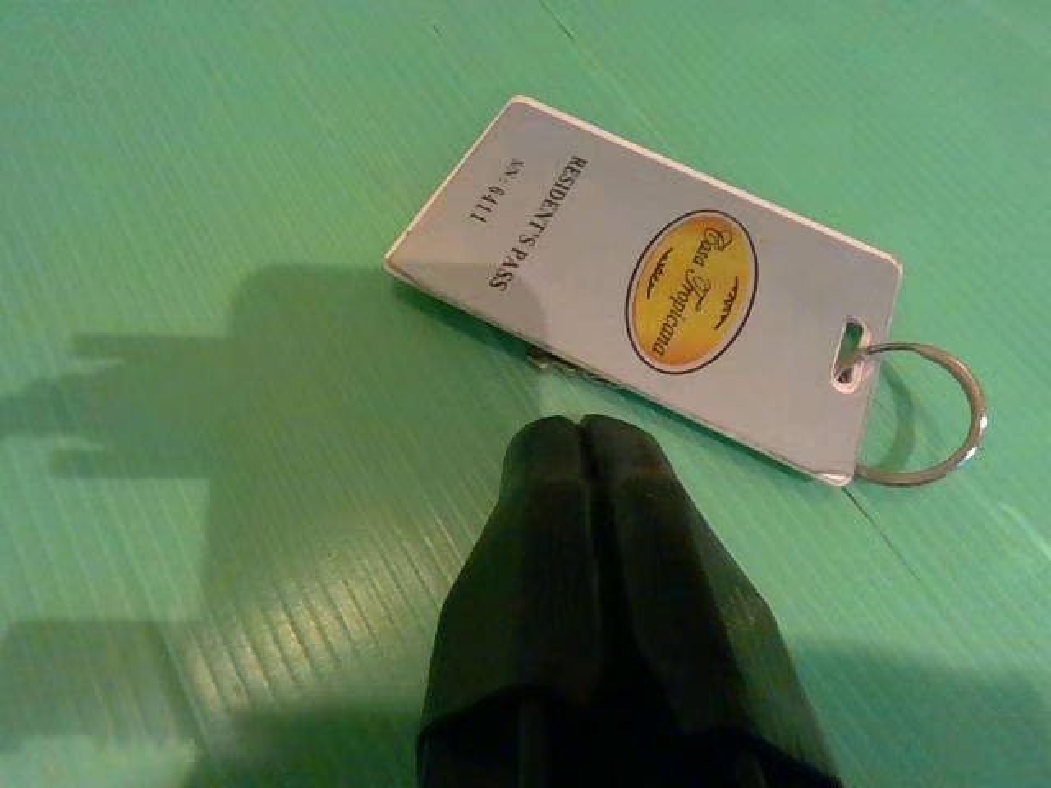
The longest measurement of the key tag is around 0.10 meters.
